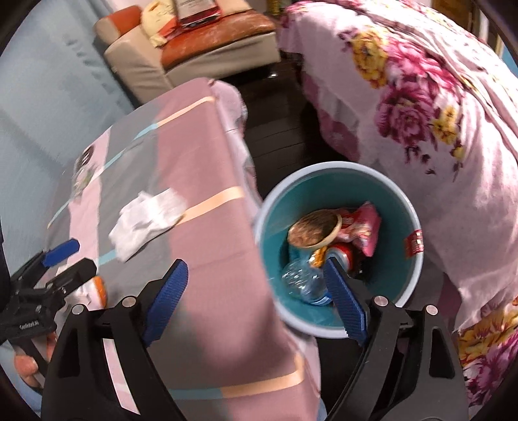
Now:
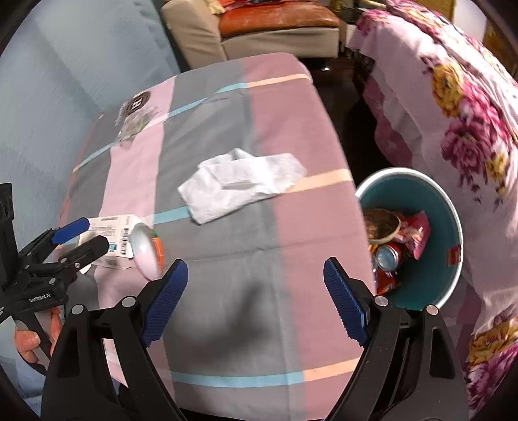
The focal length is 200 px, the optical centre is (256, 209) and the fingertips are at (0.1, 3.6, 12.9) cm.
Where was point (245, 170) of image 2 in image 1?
[143, 211]
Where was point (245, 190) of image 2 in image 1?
[146, 228]
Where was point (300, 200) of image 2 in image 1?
[191, 228]
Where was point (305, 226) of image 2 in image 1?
[195, 252]
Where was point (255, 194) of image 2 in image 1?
[149, 231]
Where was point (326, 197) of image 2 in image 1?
[212, 220]
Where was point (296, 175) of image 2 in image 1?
[179, 207]
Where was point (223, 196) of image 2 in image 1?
[133, 237]
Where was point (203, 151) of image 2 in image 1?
[124, 198]
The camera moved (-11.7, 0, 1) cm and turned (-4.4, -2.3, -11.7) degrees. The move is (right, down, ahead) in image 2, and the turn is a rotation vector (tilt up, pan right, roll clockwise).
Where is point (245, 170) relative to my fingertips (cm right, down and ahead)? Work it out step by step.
In image 1: (143, 211)
Lens distortion: too large to triangulate
Estimated depth ≈ 21.9 cm
Right of the camera = (x - centre x) · depth / focal length = (245 - 256) · 21.9 / 200 = -1.2 cm
Down from the camera = (y - centre y) · depth / focal length = (170 - 209) · 21.9 / 200 = -4.3 cm
Offset = (right, down, depth) - fingertips = (-1.2, -4.3, 21.9) - (0.1, 3.6, 12.9) = (-1.3, -7.9, 9.0) cm
Between the fingers? no
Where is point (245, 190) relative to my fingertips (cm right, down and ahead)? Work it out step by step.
In image 1: (146, 228)
Lens distortion: too large to triangulate
Estimated depth ≈ 21.4 cm
Right of the camera = (x - centre x) · depth / focal length = (245 - 256) · 21.4 / 200 = -1.2 cm
Down from the camera = (y - centre y) · depth / focal length = (190 - 209) · 21.4 / 200 = -2.0 cm
Offset = (right, down, depth) - fingertips = (-1.2, -2.0, 21.4) - (0.1, 3.6, 12.9) = (-1.3, -5.6, 8.5) cm
Between the fingers? no
